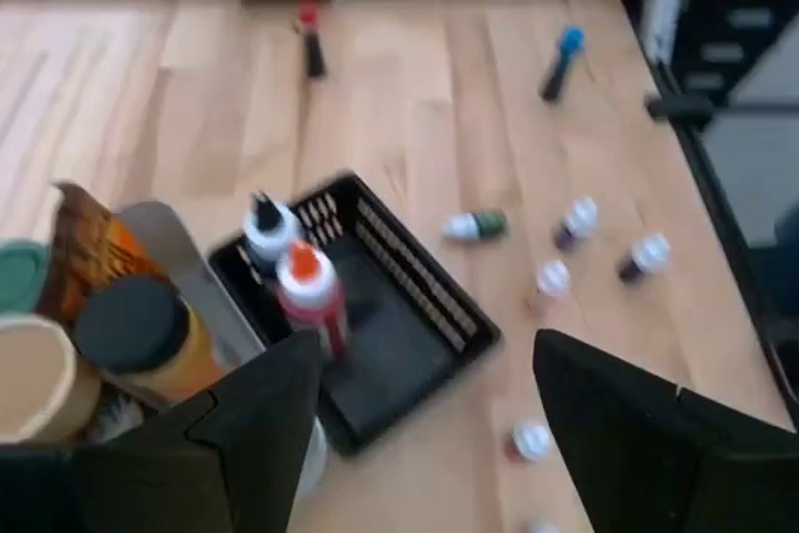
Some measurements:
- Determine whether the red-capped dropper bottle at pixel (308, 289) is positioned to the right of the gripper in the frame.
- no
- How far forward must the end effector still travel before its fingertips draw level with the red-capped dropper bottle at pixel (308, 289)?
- 12.3 centimeters
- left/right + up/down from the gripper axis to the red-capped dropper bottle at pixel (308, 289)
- left 4.9 centimeters; down 3.4 centimeters
